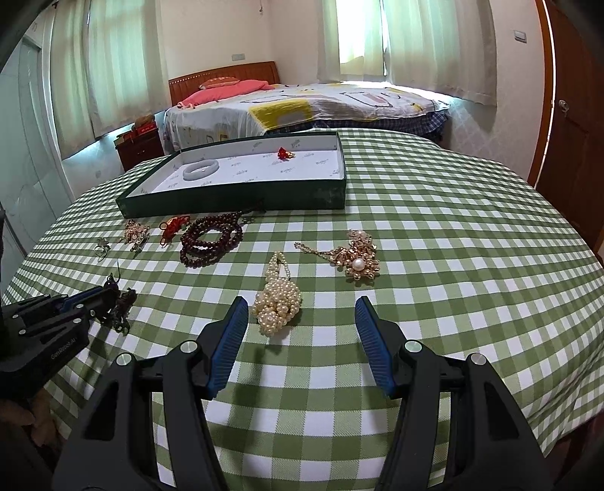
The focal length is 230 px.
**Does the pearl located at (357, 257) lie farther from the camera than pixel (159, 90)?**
no

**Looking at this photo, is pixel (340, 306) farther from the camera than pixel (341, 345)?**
yes

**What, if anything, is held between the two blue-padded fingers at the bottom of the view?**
Nothing.

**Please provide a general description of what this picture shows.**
The picture shows a robotic gripper over a checkered tablecloth in a bedroom, with several pieces of jewelry and a shallow box on the table and a bed in the background.

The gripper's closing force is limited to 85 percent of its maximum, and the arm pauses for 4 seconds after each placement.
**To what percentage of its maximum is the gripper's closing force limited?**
The closing force is limited to 85 percent of its maximum.

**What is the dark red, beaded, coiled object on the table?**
It appears to be a coiled string of dark red beads.

